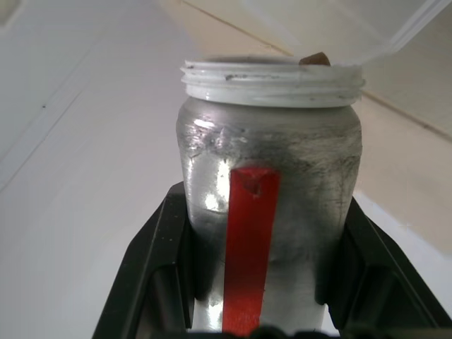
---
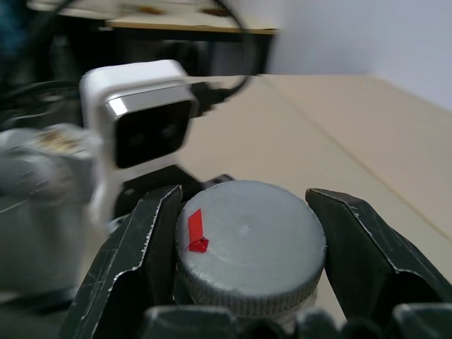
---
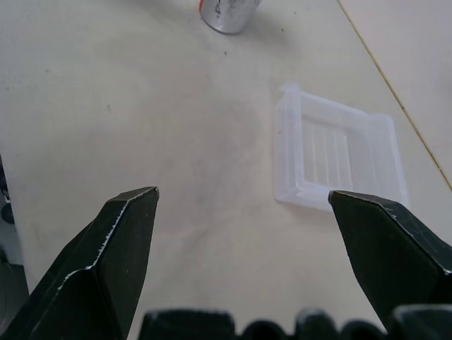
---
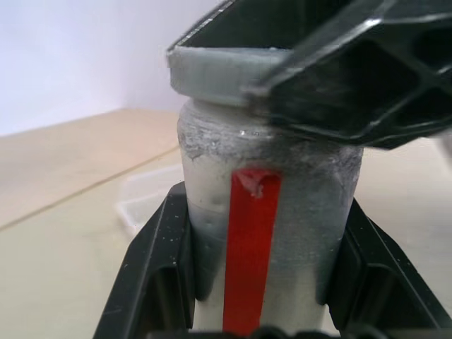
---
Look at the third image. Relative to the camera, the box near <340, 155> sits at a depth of 265 mm.
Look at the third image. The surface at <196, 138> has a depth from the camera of 223 mm.
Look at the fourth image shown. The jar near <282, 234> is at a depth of 59 mm.
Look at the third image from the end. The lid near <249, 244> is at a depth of 78 mm.
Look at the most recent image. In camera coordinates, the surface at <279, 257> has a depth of 62 mm.
